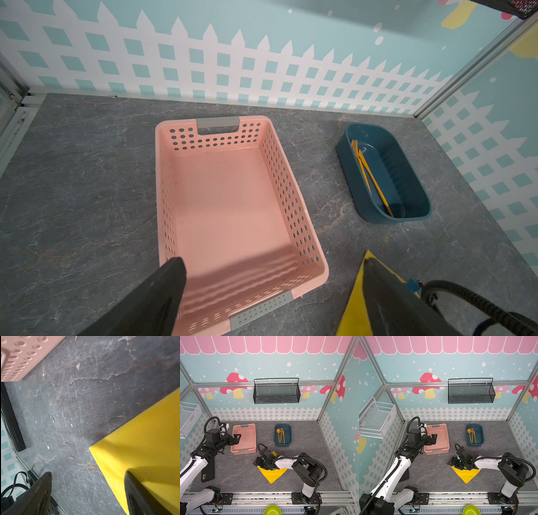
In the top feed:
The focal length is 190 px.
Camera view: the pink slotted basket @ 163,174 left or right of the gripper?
left
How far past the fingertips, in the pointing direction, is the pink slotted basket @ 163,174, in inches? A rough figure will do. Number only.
8
